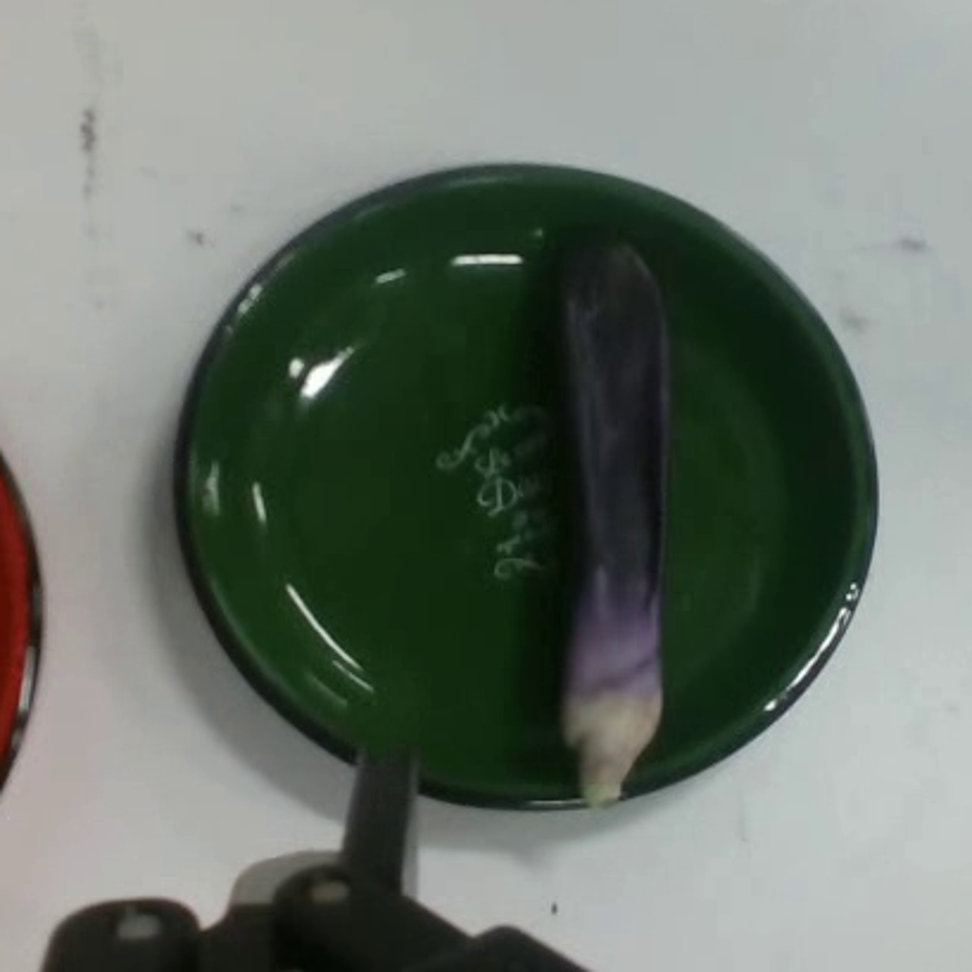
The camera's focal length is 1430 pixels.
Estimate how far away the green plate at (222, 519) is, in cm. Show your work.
True span: about 21.6 cm
Edges: (177, 487), (875, 487)
Span in the image = 875 - 177 = 698 px
Depth = focal length * true span / span in the image = 1430 * 21.6 / 698 = 44.3 cm
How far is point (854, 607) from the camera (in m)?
0.438
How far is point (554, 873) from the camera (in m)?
0.422
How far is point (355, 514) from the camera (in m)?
0.459
